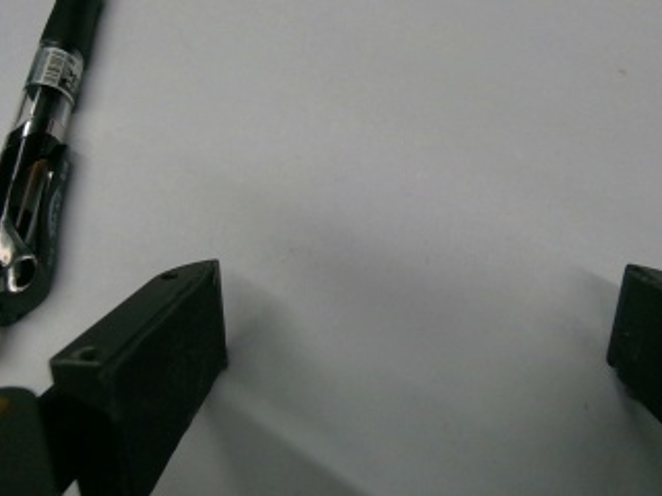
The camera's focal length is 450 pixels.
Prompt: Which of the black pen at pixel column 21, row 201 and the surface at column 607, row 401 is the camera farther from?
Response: black pen at pixel column 21, row 201

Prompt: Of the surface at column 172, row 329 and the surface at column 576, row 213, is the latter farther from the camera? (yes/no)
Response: Yes.

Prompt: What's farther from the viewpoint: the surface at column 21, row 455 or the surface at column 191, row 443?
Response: surface at column 191, row 443

